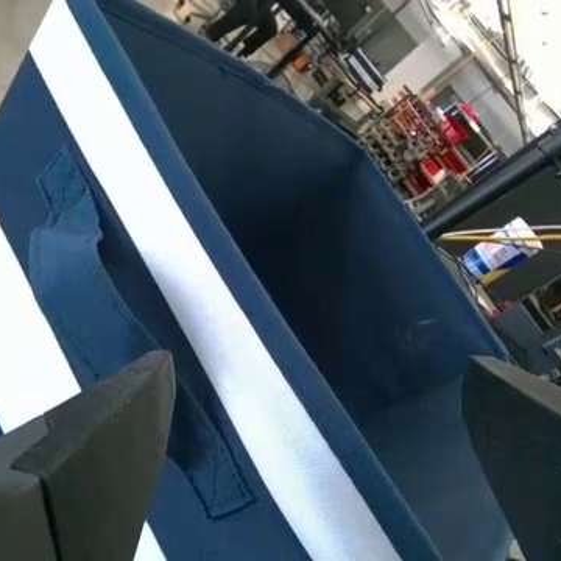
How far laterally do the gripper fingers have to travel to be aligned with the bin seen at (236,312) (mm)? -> 21 mm left
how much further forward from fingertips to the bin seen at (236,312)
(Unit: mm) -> around 43 mm
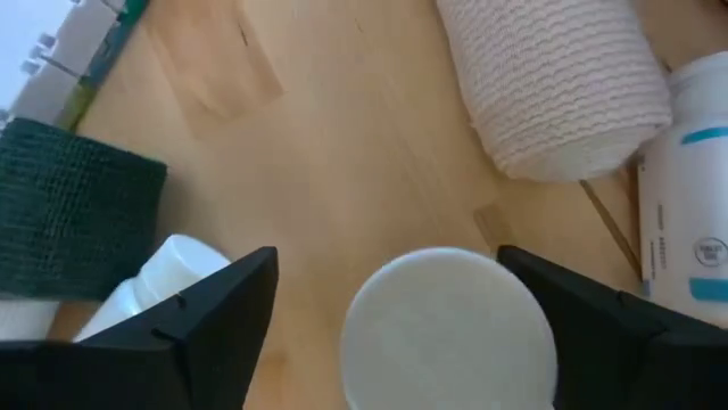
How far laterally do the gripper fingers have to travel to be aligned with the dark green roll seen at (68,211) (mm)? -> 103 mm left
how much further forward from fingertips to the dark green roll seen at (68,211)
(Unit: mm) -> around 11 mm
